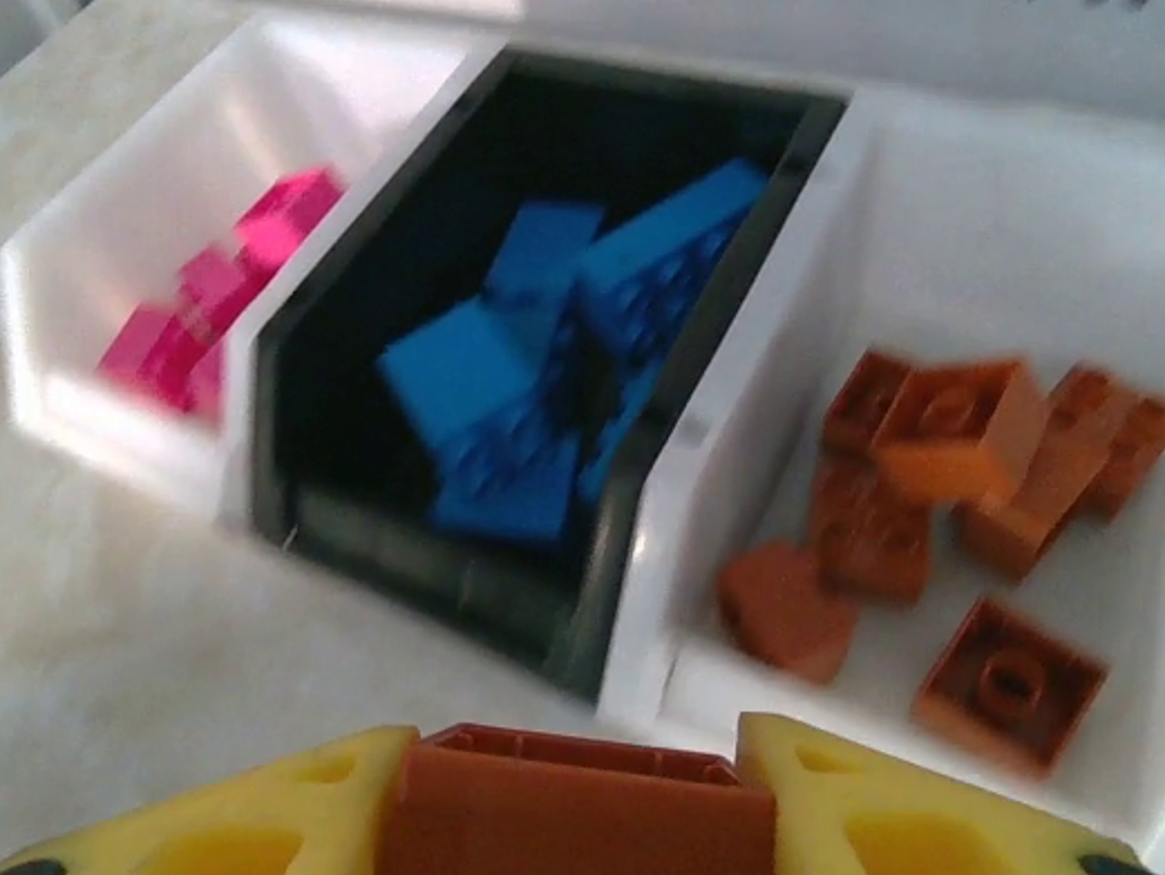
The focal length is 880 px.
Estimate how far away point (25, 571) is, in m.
0.316
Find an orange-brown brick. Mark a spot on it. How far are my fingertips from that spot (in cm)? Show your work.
Where the fingertips would meet: at (567, 767), depth ~ 9.3 cm
Orange-brown brick: at (788, 621), depth ~ 21.5 cm
Forward = object depth - fingertip depth = 21.5 - 9.3 = 12.2 cm
Right of the fingertips ~ 5.5 cm
Down from the fingertips ~ 1.0 cm
Straight-line distance = sqrt(forward**2 + right**2 + down**2) = sqrt(12.2**2 + 5.5**2 + 1.0**2) = 13.4 cm
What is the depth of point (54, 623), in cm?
30.1
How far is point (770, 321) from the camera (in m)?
0.214
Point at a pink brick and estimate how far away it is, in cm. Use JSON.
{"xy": [296, 202], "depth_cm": 31.6}
